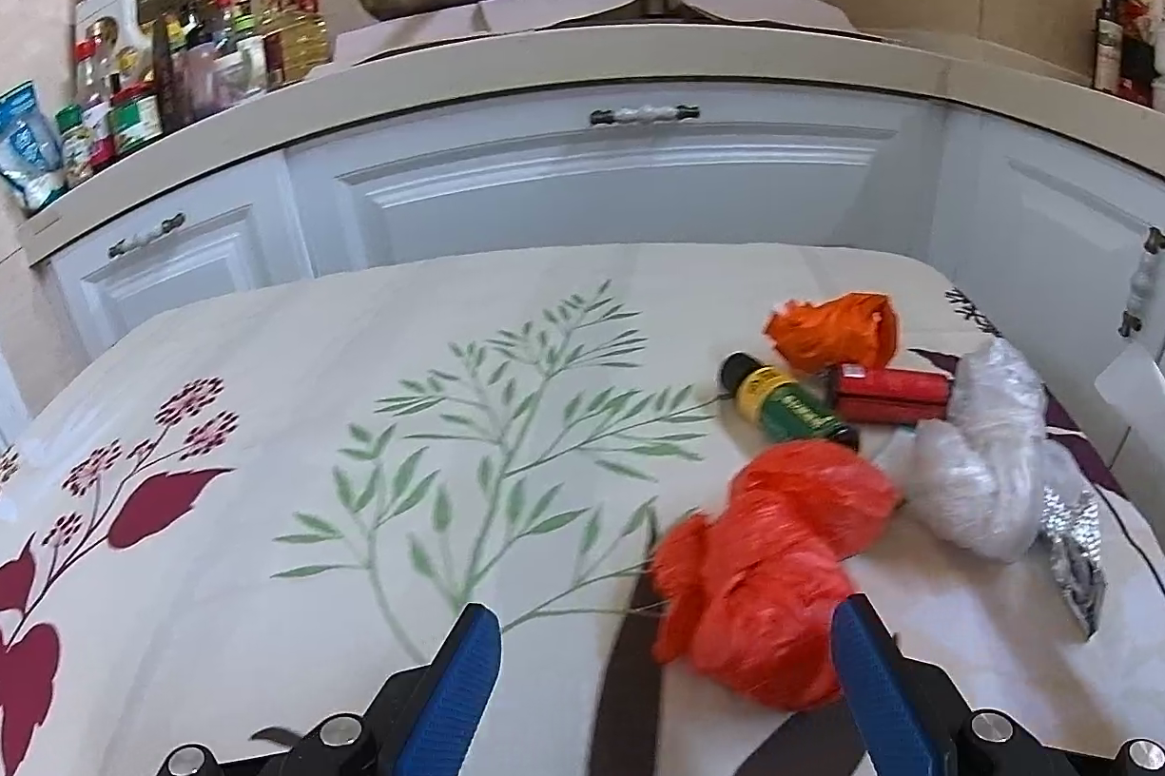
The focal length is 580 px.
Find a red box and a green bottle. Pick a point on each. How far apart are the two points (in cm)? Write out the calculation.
Red box: pixel (890, 395), depth ≈ 22.7 cm
Green bottle: pixel (786, 402), depth ≈ 21.8 cm
Offset across the image ≈ 4.7 cm
Depth offset = 22.7 - 21.8 = 0.9 cm
Straight-line distance = √(offset across the image² + depth offset²) = √(4.7² + 0.9²) = 4.8 cm
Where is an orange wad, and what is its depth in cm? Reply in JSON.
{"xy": [833, 331], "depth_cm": 24.2}
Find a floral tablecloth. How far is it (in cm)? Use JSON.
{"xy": [277, 417], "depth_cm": 25.8}
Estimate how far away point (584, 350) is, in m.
0.292
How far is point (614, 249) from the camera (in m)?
0.410
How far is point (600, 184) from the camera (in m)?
0.592
